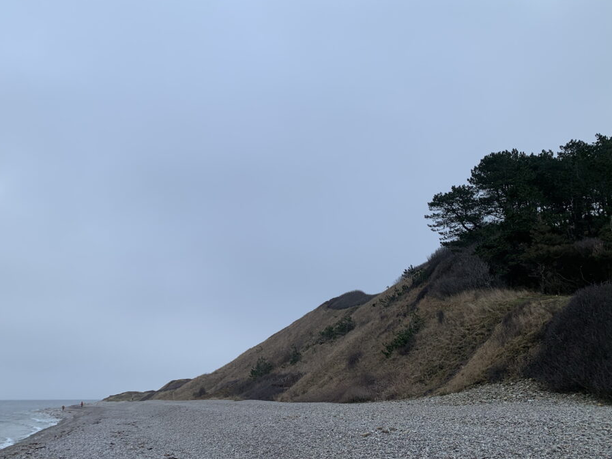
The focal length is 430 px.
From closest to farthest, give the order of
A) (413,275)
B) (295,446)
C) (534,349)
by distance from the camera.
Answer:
(295,446), (534,349), (413,275)

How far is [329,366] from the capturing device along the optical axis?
127 feet

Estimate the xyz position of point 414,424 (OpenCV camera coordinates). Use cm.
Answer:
(337, 608, 1376)

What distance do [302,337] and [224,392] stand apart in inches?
538

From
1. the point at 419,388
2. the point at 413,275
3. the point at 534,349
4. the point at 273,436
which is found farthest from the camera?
the point at 413,275

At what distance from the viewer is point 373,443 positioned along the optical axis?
11.5 meters

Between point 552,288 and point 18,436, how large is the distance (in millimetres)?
39947

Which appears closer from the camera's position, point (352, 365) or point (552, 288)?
point (552, 288)

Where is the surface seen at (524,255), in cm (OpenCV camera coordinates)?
(1397, 166, 2846)

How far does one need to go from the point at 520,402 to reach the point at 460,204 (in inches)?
898

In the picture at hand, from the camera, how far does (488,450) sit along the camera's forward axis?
927 centimetres

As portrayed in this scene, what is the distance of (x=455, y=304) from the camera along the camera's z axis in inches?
1243

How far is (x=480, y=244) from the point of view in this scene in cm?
3318

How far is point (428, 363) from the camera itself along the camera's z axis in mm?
26631

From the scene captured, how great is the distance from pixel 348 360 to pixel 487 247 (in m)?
14.5

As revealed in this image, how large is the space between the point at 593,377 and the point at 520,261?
47.3ft

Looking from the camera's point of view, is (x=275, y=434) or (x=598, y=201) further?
(x=598, y=201)

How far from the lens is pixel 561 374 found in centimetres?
1759

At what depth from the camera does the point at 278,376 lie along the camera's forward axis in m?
49.3

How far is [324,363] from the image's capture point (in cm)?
4017

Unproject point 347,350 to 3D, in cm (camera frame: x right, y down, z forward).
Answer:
(374, 1099, 3964)

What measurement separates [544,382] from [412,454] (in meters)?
11.4

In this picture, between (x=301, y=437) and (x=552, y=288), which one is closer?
(x=301, y=437)
